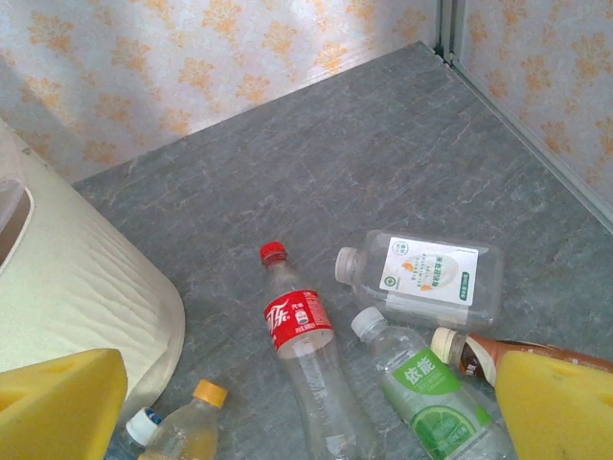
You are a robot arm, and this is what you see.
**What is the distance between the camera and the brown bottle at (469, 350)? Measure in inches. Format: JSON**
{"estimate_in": 13.2}

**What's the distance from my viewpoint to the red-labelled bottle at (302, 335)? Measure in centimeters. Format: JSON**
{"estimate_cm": 35.5}

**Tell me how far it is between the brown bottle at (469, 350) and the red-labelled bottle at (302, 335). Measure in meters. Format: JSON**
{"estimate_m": 0.153}

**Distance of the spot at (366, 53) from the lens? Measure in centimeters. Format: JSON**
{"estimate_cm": 64.4}

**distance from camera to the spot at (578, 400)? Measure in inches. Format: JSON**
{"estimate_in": 2.6}

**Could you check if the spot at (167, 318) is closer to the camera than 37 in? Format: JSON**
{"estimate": true}

